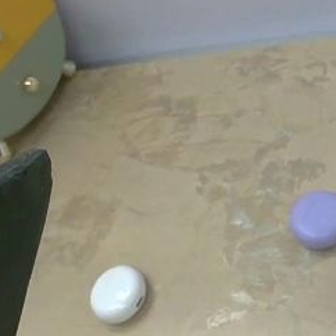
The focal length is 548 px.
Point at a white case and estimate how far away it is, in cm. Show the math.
Pixel: (120, 293)
Endpoints: (118, 265), (118, 324)
Size in pixels = 324 − 265 = 59 px
True size ≈ 4.8 cm
Depth = focal length × true size ÷ size in pixels = 548 × 4.8 ÷ 59 = 44.6 cm
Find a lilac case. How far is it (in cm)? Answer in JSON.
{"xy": [321, 218], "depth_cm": 43.4}
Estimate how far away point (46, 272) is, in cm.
53.2
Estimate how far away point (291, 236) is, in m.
0.457
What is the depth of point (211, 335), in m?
0.421
